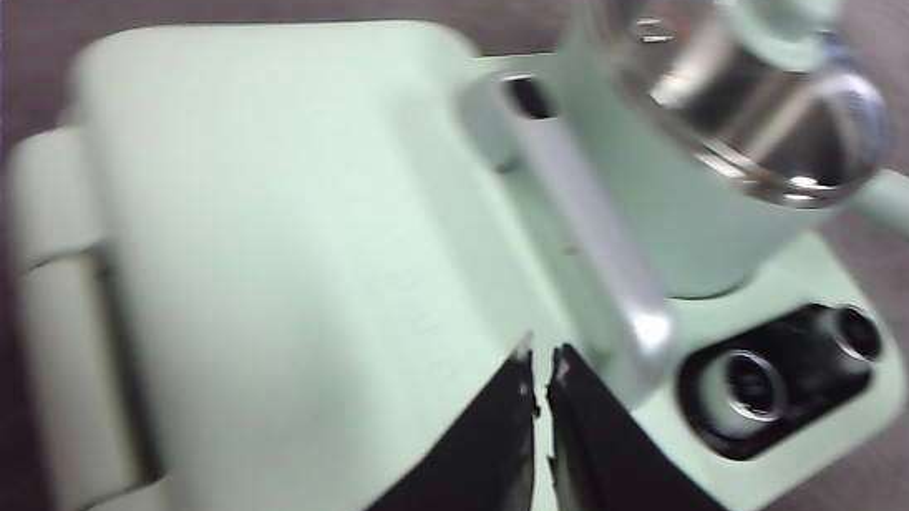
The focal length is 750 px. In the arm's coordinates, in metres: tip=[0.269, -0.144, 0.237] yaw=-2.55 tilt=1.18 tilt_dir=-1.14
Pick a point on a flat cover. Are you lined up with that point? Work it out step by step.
Flat cover: at (282, 272)
Going straight down, the gripper lands: below the image
Offset right in the image ≈ -0.051 m
Offset up in the image ≈ 0.093 m
Image right, in the arm's axes = (cos(yaw), sin(yaw)) = (cos(-2.55), sin(-2.55)) = (-0.830, -0.558)
Image up, in the arm's axes = (-sin(yaw), cos(yaw)) = (0.558, -0.830)
Move = offset right × image right + offset up × image up = -0.051 × (-0.830, -0.558) + 0.093 × (0.558, -0.830) = (0.094, -0.049) m
New position = tip + move = (0.269, -0.144) + (0.094, -0.049) = (0.363, -0.193) m
Length of the move = √(0.094² + (-0.049)²) = 0.106 m
Lined up (within 0.02 m)? 0.106 ≥ 0.02, so no
